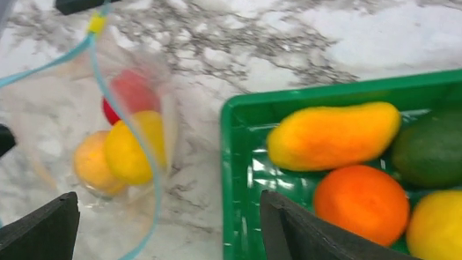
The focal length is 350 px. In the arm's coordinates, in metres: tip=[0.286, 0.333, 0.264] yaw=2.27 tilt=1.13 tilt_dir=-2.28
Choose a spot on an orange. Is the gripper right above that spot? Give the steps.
Orange: pixel (358, 197)
Going straight down, the gripper lands at: (259, 223)
Error right in the picture ≈ 0.092 m
Error up in the picture ≈ 0.014 m
Picture right, in the arm's axes = (cos(yaw), sin(yaw)) = (cos(2.27), sin(2.27)) = (-0.644, 0.765)
Picture up, in the arm's axes = (-sin(yaw), cos(yaw)) = (-0.765, -0.644)
Move = error right · picture right + error up · picture up = 0.092 · (-0.644, 0.765) + 0.014 · (-0.765, -0.644) = (-0.070, 0.061) m
New position = tip + move = (0.286, 0.333) + (-0.070, 0.061) = (0.216, 0.394) m
Length of the move = √((-0.070)² + 0.061²) = 0.093 m
Lined up (within 0.02 m)? 0.093 ≥ 0.02, so no
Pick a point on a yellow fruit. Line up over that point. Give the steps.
Yellow fruit: pixel (125, 156)
Going straight down, the gripper lands at: (259, 223)
Error right in the picture ≈ -0.104 m
Error up in the picture ≈ 0.061 m
Picture right, in the arm's axes = (cos(yaw), sin(yaw)) = (cos(2.27), sin(2.27)) = (-0.644, 0.765)
Picture up, in the arm's axes = (-sin(yaw), cos(yaw)) = (-0.765, -0.644)
Move = error right · picture right + error up · picture up = -0.104 · (-0.644, 0.765) + 0.061 · (-0.765, -0.644) = (0.020, -0.119) m
New position = tip + move = (0.286, 0.333) + (0.020, -0.119) = (0.306, 0.214) m
Length of the move = √(0.020² + (-0.119)²) = 0.121 m
Lined up already (within 0.02 m)? 0.121 ≥ 0.02, so no
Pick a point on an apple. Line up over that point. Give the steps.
Apple: pixel (131, 90)
Going straight down, the gripper lands at: (259, 223)
Error right in the picture ≈ -0.118 m
Error up in the picture ≈ 0.145 m
Picture right, in the arm's axes = (cos(yaw), sin(yaw)) = (cos(2.27), sin(2.27)) = (-0.644, 0.765)
Picture up, in the arm's axes = (-sin(yaw), cos(yaw)) = (-0.765, -0.644)
Move = error right · picture right + error up · picture up = -0.118 · (-0.644, 0.765) + 0.145 · (-0.765, -0.644) = (-0.035, -0.184) m
New position = tip + move = (0.286, 0.333) + (-0.035, -0.184) = (0.251, 0.149) m
Length of the move = √((-0.035)² + (-0.184)²) = 0.187 m
Lined up already (within 0.02 m)? 0.187 ≥ 0.02, so no
